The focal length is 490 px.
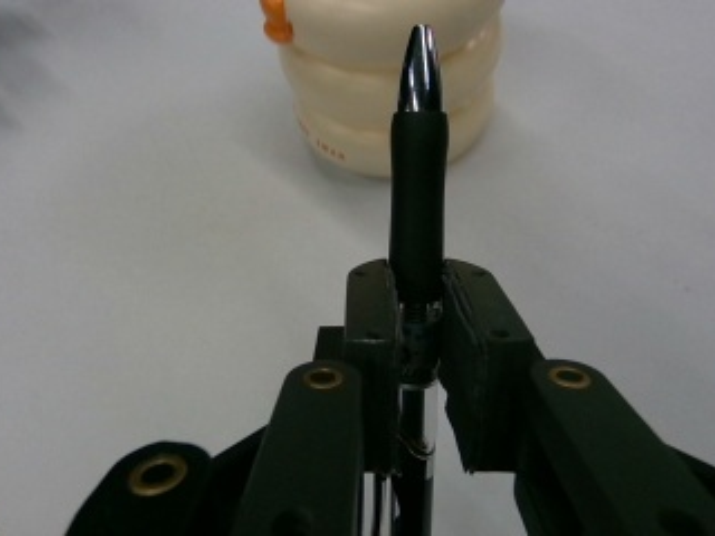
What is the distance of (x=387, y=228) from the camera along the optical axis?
0.233 metres

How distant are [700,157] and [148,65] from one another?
32.6 cm

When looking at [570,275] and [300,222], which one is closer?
[570,275]

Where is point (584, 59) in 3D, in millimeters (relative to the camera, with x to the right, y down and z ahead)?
(132, -122, 277)

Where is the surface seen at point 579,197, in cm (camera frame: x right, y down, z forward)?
(10.7, -3.4, 23.0)

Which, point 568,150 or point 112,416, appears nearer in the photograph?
point 112,416

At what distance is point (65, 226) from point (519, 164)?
237 millimetres

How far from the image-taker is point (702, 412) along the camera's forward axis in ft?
0.580

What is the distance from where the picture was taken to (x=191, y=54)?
0.318 metres

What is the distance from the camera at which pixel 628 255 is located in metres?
0.212

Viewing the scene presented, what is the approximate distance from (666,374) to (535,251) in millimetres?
72

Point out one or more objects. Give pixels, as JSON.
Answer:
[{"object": "cup", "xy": [392, 77]}]

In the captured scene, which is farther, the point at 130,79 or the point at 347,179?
the point at 130,79

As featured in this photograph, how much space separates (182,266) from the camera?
23.6cm

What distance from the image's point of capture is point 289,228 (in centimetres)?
24.0

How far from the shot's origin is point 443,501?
6.80 inches

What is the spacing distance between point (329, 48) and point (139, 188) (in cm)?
14.2

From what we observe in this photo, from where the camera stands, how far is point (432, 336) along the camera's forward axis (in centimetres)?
8.9
